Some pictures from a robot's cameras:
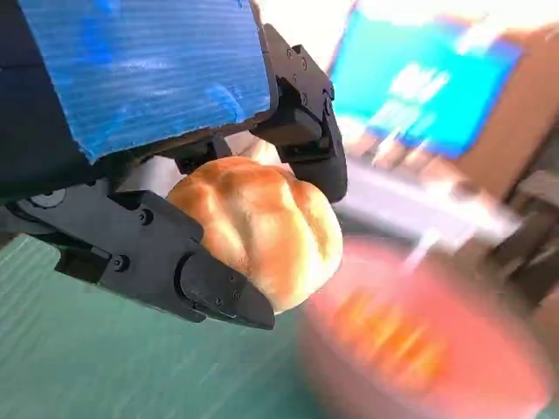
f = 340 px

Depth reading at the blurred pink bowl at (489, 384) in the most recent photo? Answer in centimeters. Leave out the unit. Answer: 26.6
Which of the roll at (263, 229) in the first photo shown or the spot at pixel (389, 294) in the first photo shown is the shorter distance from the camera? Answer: roll at (263, 229) in the first photo shown
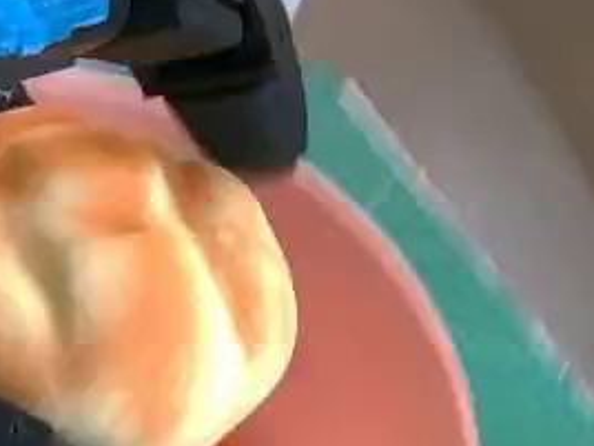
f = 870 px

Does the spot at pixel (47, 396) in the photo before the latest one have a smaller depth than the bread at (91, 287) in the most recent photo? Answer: no
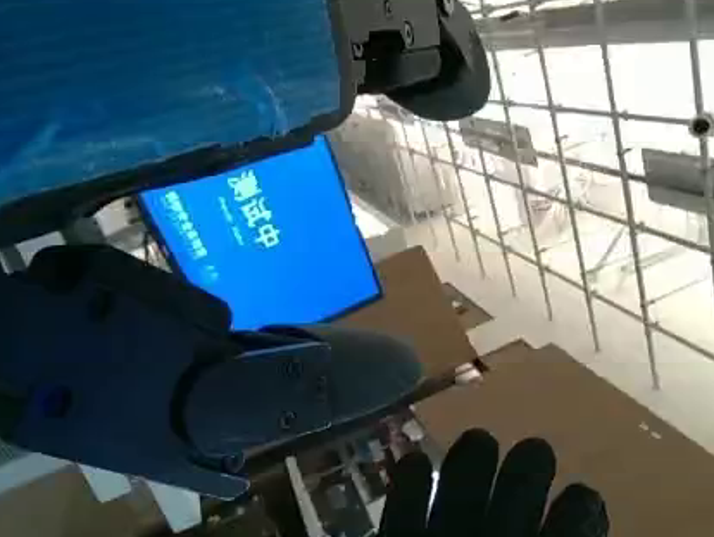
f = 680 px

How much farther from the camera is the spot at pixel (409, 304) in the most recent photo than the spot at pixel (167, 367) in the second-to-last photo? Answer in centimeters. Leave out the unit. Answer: 406.7
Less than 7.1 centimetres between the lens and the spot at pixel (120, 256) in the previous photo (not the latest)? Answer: no
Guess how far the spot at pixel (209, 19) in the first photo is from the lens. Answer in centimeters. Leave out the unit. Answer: 6.5
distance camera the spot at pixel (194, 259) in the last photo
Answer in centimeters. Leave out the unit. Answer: 122.8
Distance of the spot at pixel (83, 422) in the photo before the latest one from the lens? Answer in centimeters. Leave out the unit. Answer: 12.4
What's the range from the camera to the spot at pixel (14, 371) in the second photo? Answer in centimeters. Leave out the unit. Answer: 12.1
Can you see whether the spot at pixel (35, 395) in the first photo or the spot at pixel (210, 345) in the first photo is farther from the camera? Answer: spot at pixel (210, 345) in the first photo
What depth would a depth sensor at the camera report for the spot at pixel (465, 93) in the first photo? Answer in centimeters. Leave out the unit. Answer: 113.3
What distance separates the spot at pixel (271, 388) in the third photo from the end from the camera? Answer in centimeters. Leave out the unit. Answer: 26.7
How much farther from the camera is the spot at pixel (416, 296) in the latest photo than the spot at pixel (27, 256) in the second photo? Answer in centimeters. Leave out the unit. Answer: 410.4
